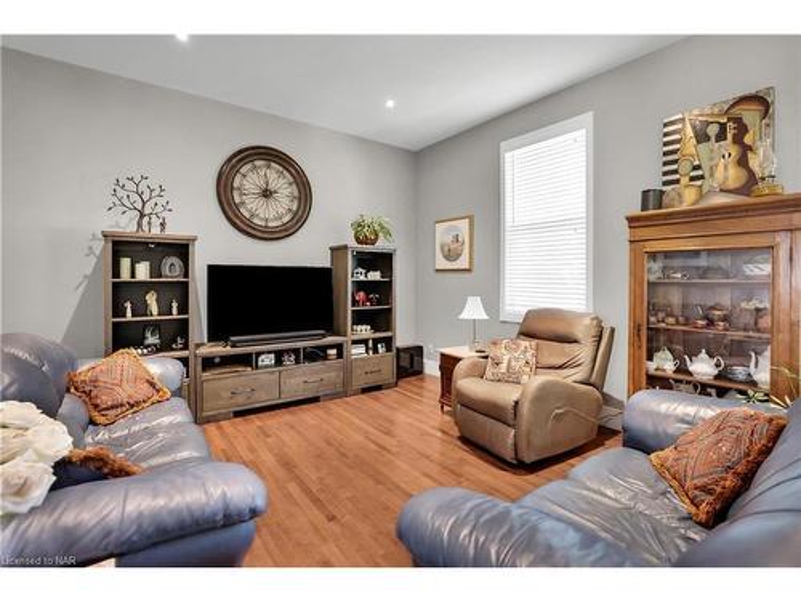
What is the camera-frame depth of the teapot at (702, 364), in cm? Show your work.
Opposite edges: (685, 363), (724, 363)
Real span parallel to the image plane ≈ 24.6 cm
Span in the image = 724 − 685 = 39 px
Focal length ≈ 390 px
Distance = focal length × real span / span in the image = 390 × 24.6 / 39 = 246.0 cm
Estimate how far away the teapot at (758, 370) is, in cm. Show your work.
Opposite edges: (767, 346), (767, 389)
Real span parallel to the image plane ≈ 24.0 cm
Span in the image = 389 − 346 = 43 px
Distance = focal length × real span / span in the image = 390 × 24.0 / 43 = 217.7 cm
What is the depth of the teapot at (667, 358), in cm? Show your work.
Opposite edges: (656, 351), (672, 373)
Real span parallel to the image plane ≈ 18.2 cm
Span in the image = √((672 − 656)² + (373 − 351)²) = 27 px
Distance = focal length × real span / span in the image = 390 × 18.2 / 27 = 262.9 cm
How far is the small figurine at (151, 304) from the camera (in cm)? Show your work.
Opposite edges: (151, 289), (154, 317)
Real span parallel to the image plane ≈ 23.1 cm
Span in the image = √((154 − 151)² + (317 − 289)²) = 28 px
Distance = focal length × real span / span in the image = 390 × 23.1 / 28 = 321.8 cm
